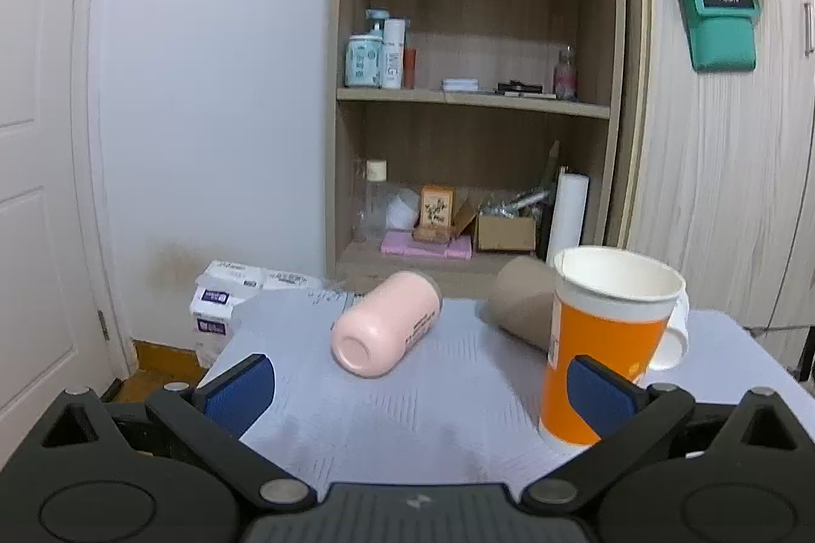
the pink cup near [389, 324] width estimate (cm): 6
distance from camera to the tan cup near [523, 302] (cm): 41
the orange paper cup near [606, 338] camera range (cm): 25
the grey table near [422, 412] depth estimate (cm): 33
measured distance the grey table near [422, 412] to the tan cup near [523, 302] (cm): 14
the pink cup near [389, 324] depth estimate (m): 0.36
